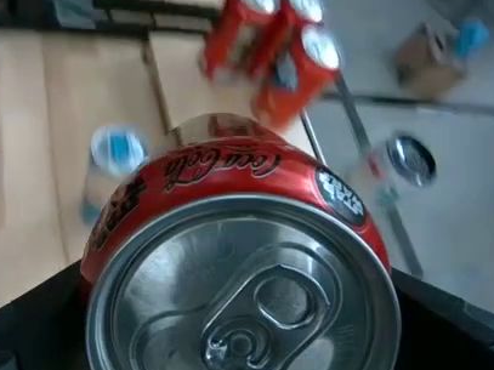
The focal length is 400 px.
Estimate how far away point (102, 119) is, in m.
0.51
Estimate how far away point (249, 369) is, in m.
0.07
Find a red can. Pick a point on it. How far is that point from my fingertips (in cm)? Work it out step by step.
Where the fingertips would meet: at (233, 271), depth ~ 10.9 cm
Red can: at (250, 9), depth ~ 43.1 cm
Ahead = object depth - fingertip depth = 43.1 - 10.9 = 32.2 cm
Right of the fingertips ~ 5.0 cm
Down from the fingertips ~ -23.3 cm
Straight-line distance = sqrt(ahead**2 + right**2 + down**2) = sqrt(32.2**2 + 5.0**2 + (-23.3)**2) = 40.1 cm
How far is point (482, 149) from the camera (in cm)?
221.3
